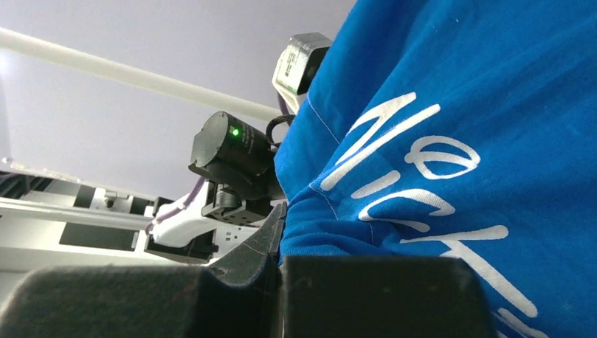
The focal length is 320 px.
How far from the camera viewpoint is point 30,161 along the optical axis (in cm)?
86.9

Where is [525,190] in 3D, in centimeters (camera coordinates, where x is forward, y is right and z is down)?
(11.4, 8.2, 0.8)

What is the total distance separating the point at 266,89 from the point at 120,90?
1.110 feet

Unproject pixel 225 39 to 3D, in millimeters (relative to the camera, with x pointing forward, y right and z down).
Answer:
(685, -156, -277)

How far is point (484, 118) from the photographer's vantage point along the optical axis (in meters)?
0.126

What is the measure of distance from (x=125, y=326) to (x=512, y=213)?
127 millimetres

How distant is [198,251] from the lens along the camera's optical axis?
563 mm

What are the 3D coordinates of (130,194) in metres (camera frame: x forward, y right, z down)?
(0.943, -0.495, 0.075)

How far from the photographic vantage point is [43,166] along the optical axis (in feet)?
2.893

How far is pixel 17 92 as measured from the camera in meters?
0.749

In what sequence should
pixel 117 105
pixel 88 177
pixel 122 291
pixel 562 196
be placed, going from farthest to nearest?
1. pixel 88 177
2. pixel 117 105
3. pixel 562 196
4. pixel 122 291

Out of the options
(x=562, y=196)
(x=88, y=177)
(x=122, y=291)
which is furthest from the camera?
(x=88, y=177)

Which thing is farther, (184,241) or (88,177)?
(88,177)

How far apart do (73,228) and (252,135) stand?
0.904 meters

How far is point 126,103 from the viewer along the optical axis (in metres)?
0.770

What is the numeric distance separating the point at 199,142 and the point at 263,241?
230 millimetres

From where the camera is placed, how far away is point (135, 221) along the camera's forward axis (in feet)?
2.915

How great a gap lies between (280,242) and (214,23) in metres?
0.677

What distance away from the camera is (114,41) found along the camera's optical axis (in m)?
0.668

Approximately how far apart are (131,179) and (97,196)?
183 mm

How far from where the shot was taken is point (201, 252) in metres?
0.567

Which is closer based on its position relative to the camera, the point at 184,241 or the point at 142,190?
the point at 184,241

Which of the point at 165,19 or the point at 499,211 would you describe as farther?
the point at 165,19
